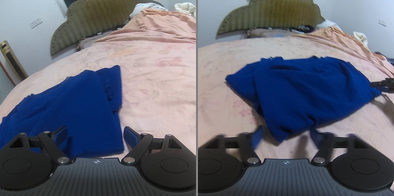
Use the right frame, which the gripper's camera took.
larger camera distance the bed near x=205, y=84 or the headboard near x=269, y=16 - the headboard
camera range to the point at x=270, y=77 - 0.23 m
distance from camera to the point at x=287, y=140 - 0.16 m
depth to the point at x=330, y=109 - 0.19 m
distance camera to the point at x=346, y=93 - 0.24 m
